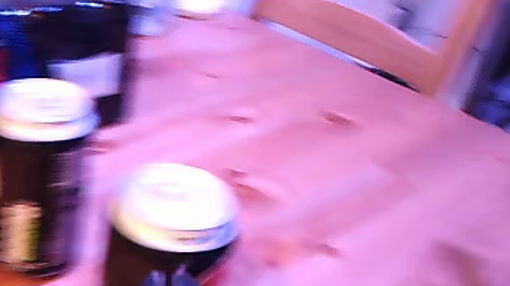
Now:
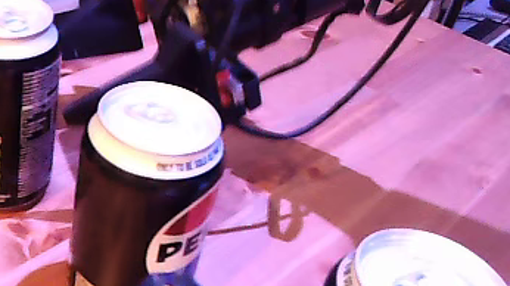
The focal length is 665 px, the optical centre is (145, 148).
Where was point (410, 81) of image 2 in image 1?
[430, 168]
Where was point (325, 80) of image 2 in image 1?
[346, 164]
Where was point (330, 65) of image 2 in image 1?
[352, 150]
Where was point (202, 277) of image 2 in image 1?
out of view
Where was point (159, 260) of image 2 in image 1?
out of view
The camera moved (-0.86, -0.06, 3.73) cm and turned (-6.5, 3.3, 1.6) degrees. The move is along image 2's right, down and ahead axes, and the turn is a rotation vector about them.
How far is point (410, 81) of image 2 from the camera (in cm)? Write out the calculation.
In image 1: (430, 168)
Lens distortion: small
With the camera's turn undone = (430, 168) rotated by (6.5, -3.3, -1.6) degrees = (386, 86)
Disparity in x = 386 - 410 = -24 px
Pixels from centre = 386 - 145 = 241 px
Depth = (focal length · move right - pixels from centre · move ahead) / disparity = (665 · (-0.86) - 241 · 3.73) / (-24) = (-571.9 - 898.93) / (-24) = -1470.83 / (-24) = 61.3 cm
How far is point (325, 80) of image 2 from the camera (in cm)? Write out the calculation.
In image 1: (346, 164)
Lens distortion: small
With the camera's turn undone = (346, 164) rotated by (6.5, -3.3, -1.6) degrees = (305, 84)
Disparity in x = 305 - 325 = -20 px
Pixels from centre = 305 - 145 = 160 px
Depth = (focal length · move right - pixels from centre · move ahead) / disparity = (665 · (-0.86) - 160 · 3.73) / (-20) = (-571.9 - 596.8) / (-20) = -1168.7 / (-20) = 58.4 cm
